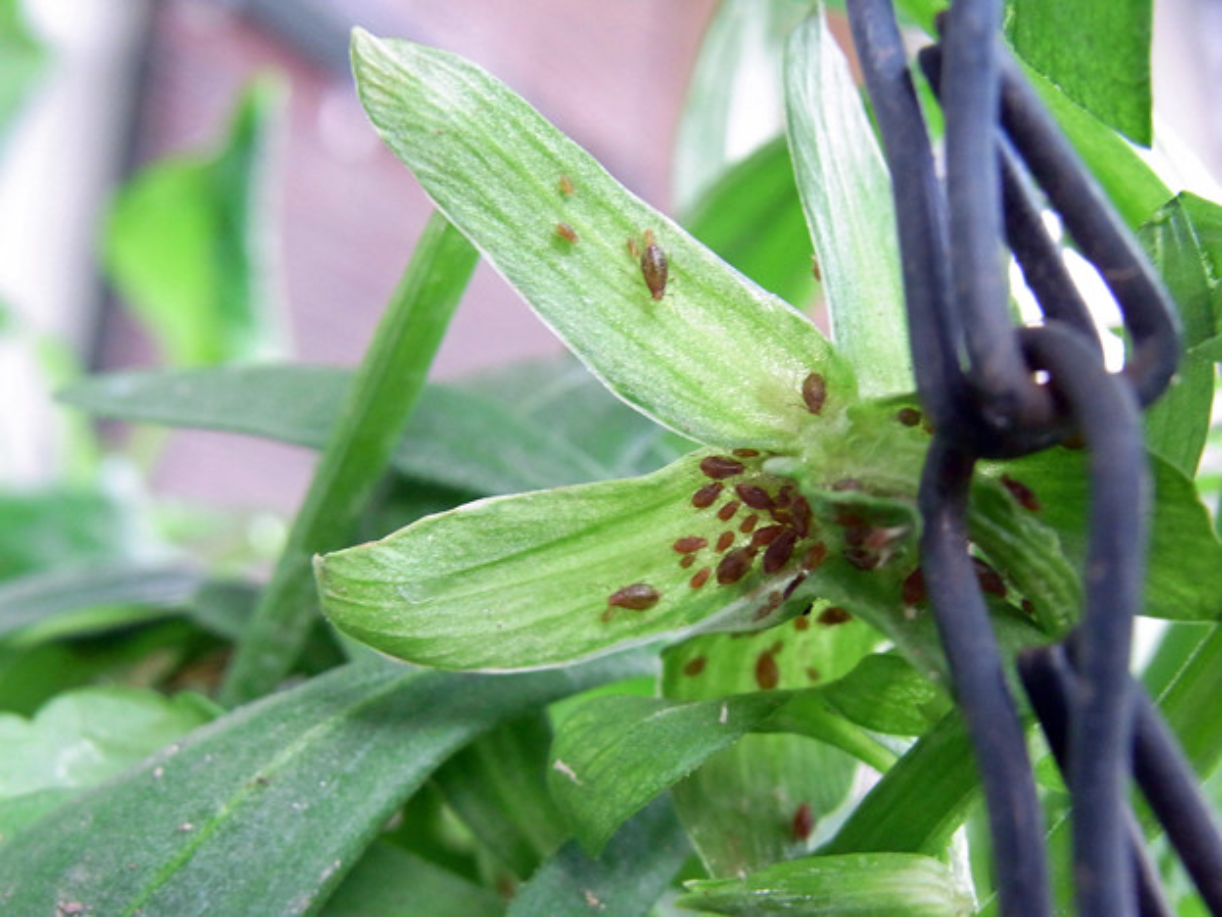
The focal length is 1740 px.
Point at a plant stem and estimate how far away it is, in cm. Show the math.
Location: (353, 453)
Edges: (235, 704), (455, 230)
Size in pixels = √((455 - 235)² + (704 - 230)²) = 523 px
Physical size ≈ 3.5 cm
Distance = focal length · physical size / size in pixels = 1740 · 3.5 / 523 = 11.6 cm
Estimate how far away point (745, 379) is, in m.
0.091
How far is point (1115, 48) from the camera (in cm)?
9.0
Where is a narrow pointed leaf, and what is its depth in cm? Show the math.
Location: (318, 404)
Edges: (59, 392), (608, 471)
Size in pixels = √((608 - 59)² + (471 - 392)²) = 555 px
Physical size ≈ 3.9 cm
Distance = focal length · physical size / size in pixels = 1740 · 3.9 / 555 = 12.2 cm
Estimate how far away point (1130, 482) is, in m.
0.071
